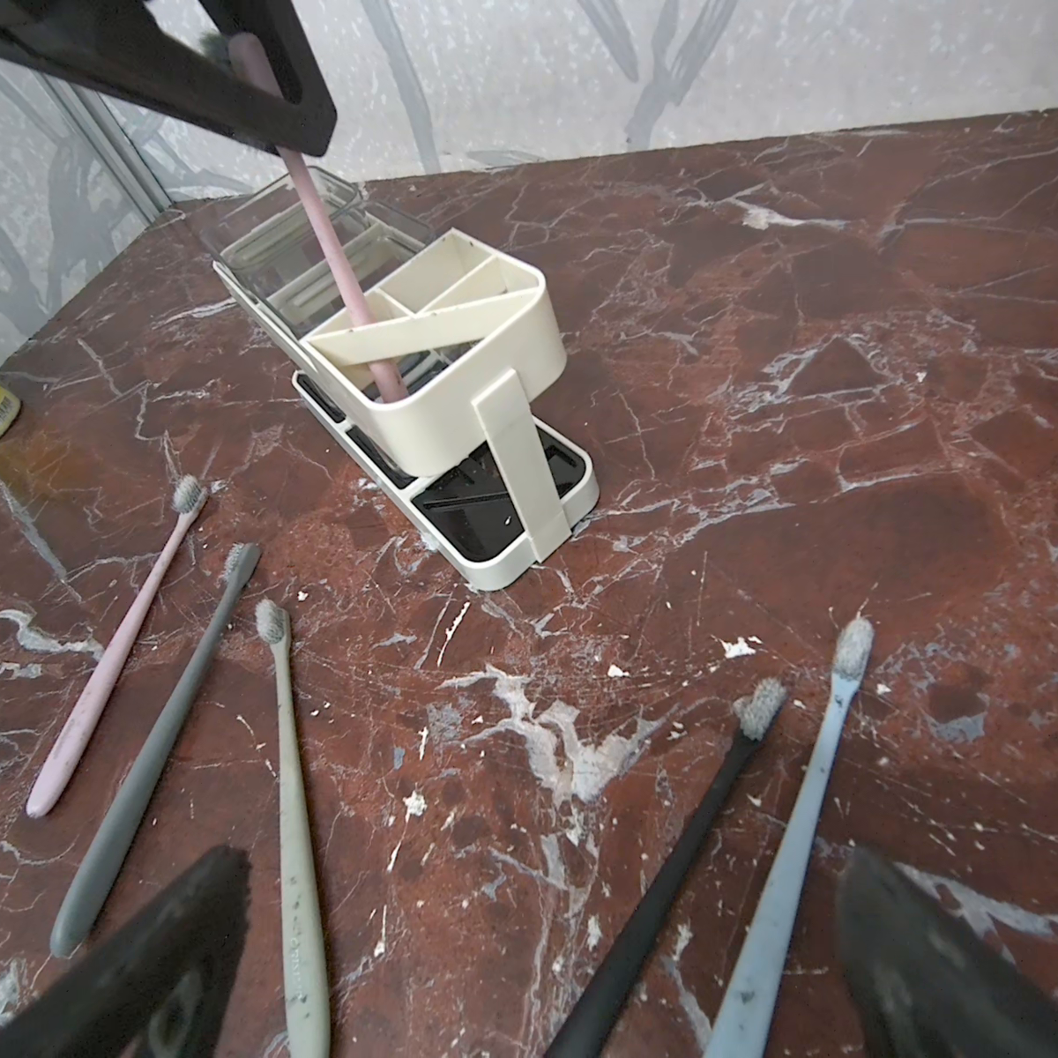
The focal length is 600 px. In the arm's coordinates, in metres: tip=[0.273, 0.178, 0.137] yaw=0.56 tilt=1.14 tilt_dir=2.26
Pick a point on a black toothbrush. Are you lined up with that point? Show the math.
Black toothbrush: at (606, 997)
Spot straight below the gripper: (640, 953)
Error right in the picture: about -0.011 m
Error up in the picture: about -0.011 m
Picture right, in the arm's axes = (cos(yaw), sin(yaw)) = (cos(0.56), sin(0.56)) = (0.847, 0.531)
Picture up, in the arm's axes = (-sin(yaw), cos(yaw)) = (-0.531, 0.847)
Move = error right * picture right + error up * picture up = -0.011 * (0.847, 0.531) + (-0.011) * (-0.531, 0.847) = (-0.003, -0.015) m
New position = tip + move = (0.273, 0.178) + (-0.003, -0.015) = (0.270, 0.163) m
Distance to move = sqrt((-0.003)^2 + (-0.015)^2) = 0.015 m
Lined up (within 0.02 m)? 0.015 < 0.02, so yes
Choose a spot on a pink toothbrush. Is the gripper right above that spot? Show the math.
Pink toothbrush: at (189, 494)
Spot straight below the gripper: (640, 953)
Error right in the picture: about -0.256 m
Error up in the picture: about 0.223 m
Picture right, in the arm's axes = (cos(yaw), sin(yaw)) = (cos(0.56), sin(0.56)) = (0.847, 0.531)
Picture up, in the arm's axes = (-sin(yaw), cos(yaw)) = (-0.531, 0.847)
Move = error right * picture right + error up * picture up = -0.256 * (0.847, 0.531) + 0.223 * (-0.531, 0.847) = (-0.335, 0.053) m
New position = tip + move = (0.273, 0.178) + (-0.335, 0.053) = (-0.062, 0.231) m
Distance to move = sqrt((-0.335)^2 + 0.053^2) = 0.339 m
Lined up (within 0.02 m)? 0.339 >= 0.02, so no
